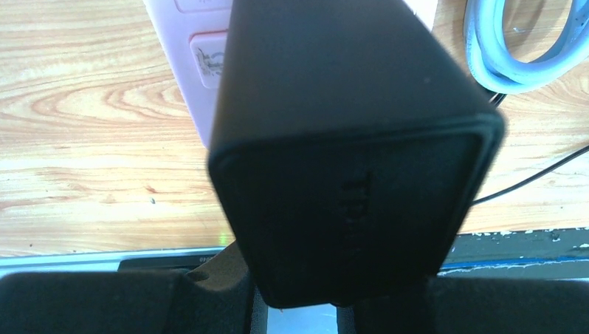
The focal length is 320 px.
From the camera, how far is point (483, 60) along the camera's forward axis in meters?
0.15

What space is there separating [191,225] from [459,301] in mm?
268

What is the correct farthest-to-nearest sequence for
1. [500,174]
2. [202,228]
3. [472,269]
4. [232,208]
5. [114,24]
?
1. [472,269]
2. [202,228]
3. [500,174]
4. [114,24]
5. [232,208]

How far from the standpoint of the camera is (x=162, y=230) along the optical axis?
11.07 inches

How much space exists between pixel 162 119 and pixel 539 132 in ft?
0.79

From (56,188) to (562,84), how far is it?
0.34 meters

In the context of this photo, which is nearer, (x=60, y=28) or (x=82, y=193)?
(x=60, y=28)

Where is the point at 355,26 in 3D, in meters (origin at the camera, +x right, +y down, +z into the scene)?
(0.010, -0.023, 0.052)

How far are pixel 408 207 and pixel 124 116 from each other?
18.6 centimetres

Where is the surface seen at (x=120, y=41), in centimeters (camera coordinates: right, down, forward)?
(-8.3, -6.0, 15.5)

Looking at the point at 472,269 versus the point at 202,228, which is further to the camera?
the point at 472,269

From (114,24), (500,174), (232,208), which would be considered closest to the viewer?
(232,208)

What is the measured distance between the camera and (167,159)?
0.712 ft

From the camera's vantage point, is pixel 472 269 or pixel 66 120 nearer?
pixel 66 120

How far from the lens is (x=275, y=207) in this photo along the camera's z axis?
46 mm

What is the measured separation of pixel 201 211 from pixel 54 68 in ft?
0.45

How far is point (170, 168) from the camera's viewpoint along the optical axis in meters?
0.22

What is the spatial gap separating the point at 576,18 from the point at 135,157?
243mm

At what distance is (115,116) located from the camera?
0.619 ft

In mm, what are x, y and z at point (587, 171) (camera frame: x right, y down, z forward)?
(227, 4, 234)

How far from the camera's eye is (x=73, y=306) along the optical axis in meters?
0.03

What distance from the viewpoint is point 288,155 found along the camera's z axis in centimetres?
4.1

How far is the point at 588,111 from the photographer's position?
0.19m
